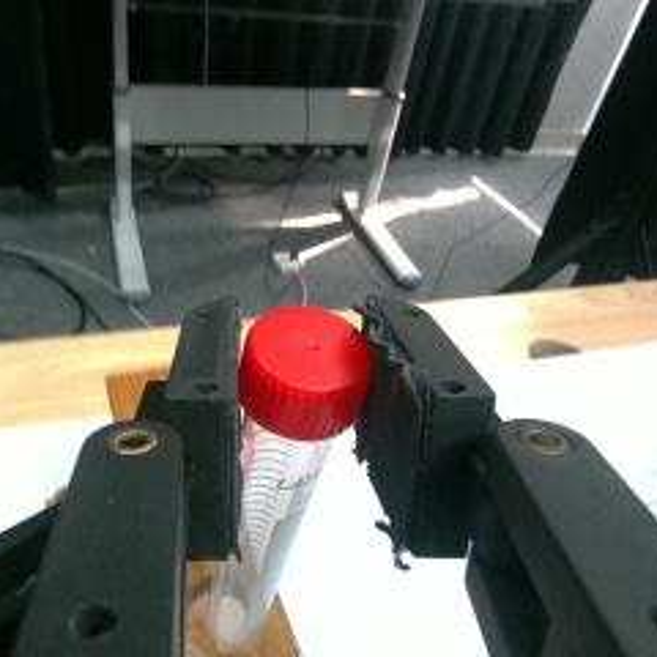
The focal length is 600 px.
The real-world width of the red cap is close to 0.018 m.
